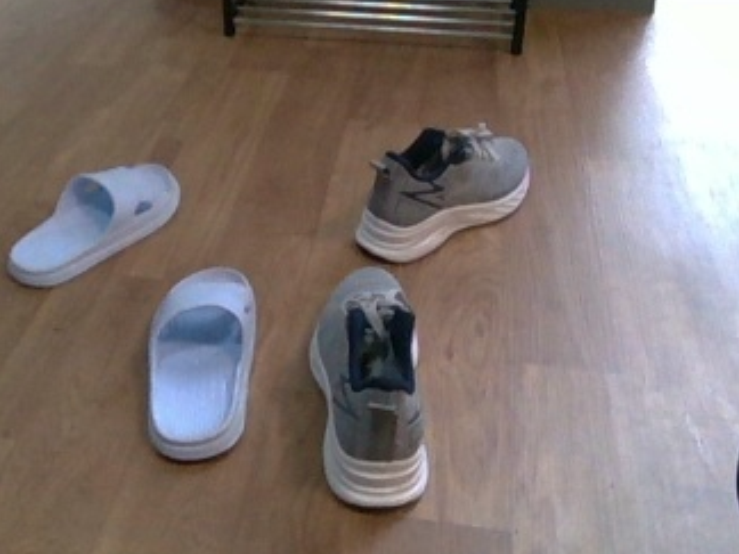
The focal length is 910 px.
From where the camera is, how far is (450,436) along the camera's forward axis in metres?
0.800

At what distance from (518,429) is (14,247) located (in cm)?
54.8

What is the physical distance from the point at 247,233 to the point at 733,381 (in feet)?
1.725

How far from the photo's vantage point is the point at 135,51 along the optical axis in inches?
58.14

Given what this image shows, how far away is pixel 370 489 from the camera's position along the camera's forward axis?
2.298 feet

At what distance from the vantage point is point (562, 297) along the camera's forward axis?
0.962 meters

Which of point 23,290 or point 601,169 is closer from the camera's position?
point 23,290

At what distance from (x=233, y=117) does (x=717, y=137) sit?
26.45 inches

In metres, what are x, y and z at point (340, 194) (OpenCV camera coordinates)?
(-0.037, -0.102, 1.119)

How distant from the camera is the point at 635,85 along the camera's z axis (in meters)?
1.420

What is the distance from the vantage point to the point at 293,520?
2.336 ft

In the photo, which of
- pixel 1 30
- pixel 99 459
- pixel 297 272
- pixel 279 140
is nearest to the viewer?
pixel 99 459

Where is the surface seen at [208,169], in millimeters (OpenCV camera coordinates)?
(-209, -139, 1159)

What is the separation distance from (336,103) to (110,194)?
453mm

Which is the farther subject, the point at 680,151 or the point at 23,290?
the point at 680,151

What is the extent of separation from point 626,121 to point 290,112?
0.476m

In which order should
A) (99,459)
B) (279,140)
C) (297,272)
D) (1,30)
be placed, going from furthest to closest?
(1,30)
(279,140)
(297,272)
(99,459)

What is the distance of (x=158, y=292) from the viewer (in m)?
0.940

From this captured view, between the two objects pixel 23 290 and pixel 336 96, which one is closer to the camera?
pixel 23 290

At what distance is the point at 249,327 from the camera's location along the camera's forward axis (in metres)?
0.844

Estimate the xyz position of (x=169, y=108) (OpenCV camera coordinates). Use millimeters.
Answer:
(-292, -247, 1301)

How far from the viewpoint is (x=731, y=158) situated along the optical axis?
123.5cm

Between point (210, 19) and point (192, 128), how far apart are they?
44.4 centimetres
